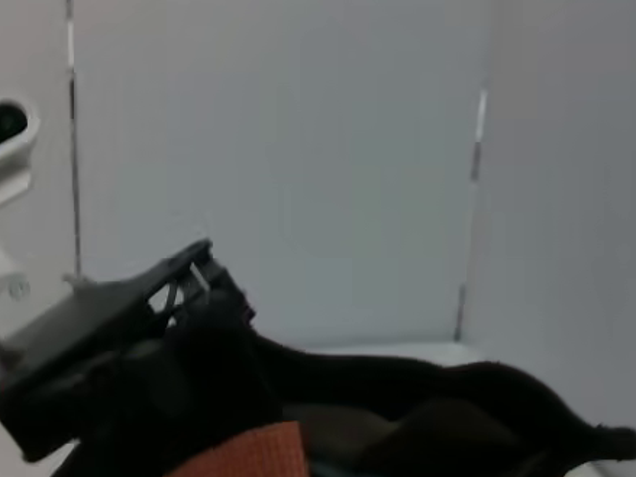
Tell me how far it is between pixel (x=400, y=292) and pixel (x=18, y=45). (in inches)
17.7 in
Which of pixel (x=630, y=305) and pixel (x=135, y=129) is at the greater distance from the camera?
pixel (x=135, y=129)
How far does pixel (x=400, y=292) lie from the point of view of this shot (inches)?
37.4 in
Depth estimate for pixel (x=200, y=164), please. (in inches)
33.1 in
